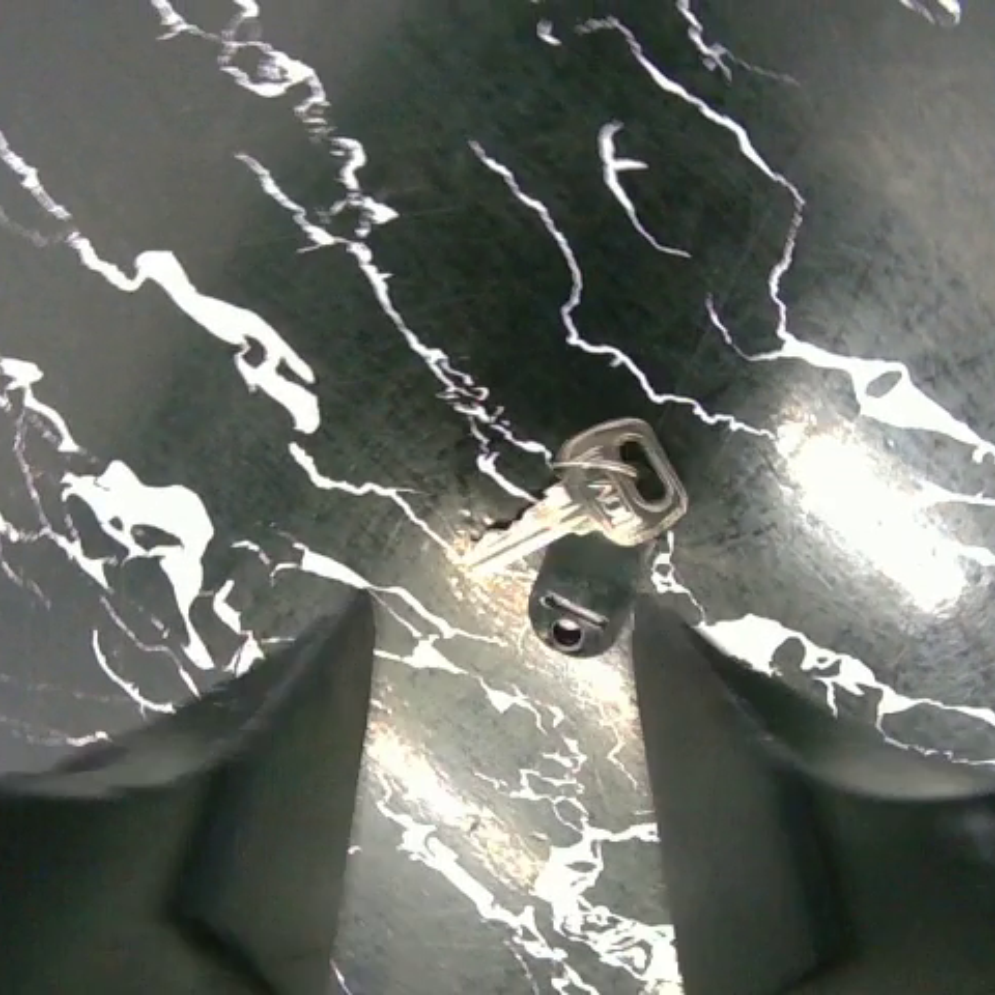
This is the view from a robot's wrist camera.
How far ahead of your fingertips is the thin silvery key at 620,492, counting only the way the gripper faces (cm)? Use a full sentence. Along the gripper's pointing direction, the thin silvery key at 620,492 lies ahead of the fingertips by 3.2 cm.
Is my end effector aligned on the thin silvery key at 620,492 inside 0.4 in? no
